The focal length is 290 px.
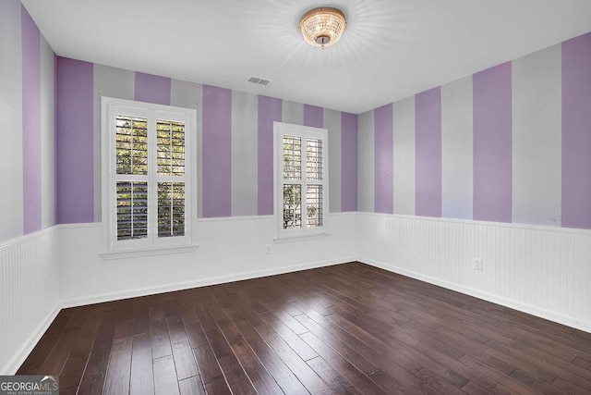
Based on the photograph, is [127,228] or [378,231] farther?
[378,231]

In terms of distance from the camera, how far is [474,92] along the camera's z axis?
3461 millimetres

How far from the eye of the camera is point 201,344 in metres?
2.32

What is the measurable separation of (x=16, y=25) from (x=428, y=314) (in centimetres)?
426

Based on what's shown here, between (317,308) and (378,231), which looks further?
(378,231)

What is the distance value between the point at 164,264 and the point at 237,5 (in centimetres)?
292

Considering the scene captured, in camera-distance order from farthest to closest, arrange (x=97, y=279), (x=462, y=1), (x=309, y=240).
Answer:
(x=309, y=240)
(x=97, y=279)
(x=462, y=1)

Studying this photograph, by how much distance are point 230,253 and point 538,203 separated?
363cm

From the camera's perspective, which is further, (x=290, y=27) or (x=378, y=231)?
(x=378, y=231)

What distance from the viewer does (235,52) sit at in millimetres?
2951

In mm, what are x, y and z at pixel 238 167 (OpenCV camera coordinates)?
(-803, -418, 4051)

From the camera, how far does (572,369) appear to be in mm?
1995

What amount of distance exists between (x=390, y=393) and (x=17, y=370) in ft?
8.17

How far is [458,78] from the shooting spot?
11.8 ft

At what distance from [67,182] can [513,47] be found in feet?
15.7

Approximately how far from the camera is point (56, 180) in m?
3.01

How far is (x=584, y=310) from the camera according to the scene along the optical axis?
260cm

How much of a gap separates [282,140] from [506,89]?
9.31ft

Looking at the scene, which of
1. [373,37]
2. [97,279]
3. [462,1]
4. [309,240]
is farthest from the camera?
[309,240]

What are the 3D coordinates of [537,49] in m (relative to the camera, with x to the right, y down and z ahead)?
(2.43, -1.48, 2.87)

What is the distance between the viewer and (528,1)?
2158 mm

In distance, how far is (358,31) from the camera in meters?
2.57

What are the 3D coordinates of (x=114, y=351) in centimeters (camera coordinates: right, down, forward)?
(-140, 119, 222)
